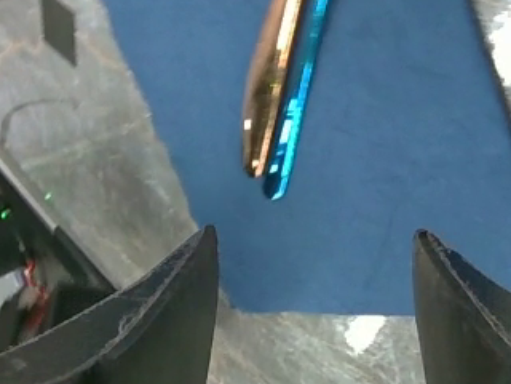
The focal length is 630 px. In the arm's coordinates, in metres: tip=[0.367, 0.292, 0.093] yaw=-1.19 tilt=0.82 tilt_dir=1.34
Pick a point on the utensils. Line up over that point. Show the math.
Utensils: pixel (313, 13)
Spot straight below the gripper: (475, 147)
Offset right in the image ≈ -0.067 m
Offset up in the image ≈ 0.035 m
Image right, in the arm's axes = (cos(yaw), sin(yaw)) = (cos(-1.19), sin(-1.19)) = (0.372, -0.928)
Image up, in the arm's axes = (-sin(yaw), cos(yaw)) = (0.928, 0.372)
Move = offset right * image right + offset up * image up = -0.067 * (0.372, -0.928) + 0.035 * (0.928, 0.372) = (0.008, 0.075) m
Goal = tip + move = (0.367, 0.292) + (0.008, 0.075) = (0.375, 0.367) m
Distance to move = sqrt(0.008^2 + 0.075^2) = 0.075 m
Already lined up (within 0.02 m)? 0.075 >= 0.02, so no
